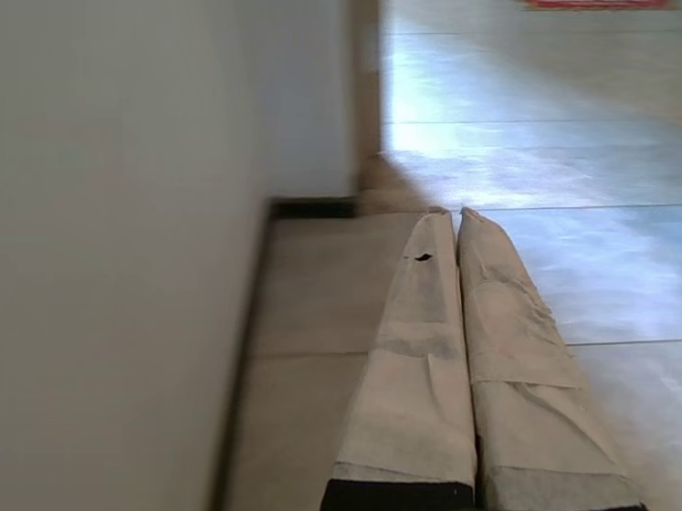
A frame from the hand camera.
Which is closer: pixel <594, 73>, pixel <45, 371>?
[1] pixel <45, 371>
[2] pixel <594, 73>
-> [1] pixel <45, 371>
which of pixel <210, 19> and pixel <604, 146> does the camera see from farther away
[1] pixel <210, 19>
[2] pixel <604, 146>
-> [2] pixel <604, 146>
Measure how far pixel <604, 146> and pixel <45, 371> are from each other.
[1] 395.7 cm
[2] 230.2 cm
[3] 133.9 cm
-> [3] 133.9 cm
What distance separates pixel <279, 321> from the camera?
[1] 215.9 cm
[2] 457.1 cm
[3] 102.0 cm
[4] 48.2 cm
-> [3] 102.0 cm
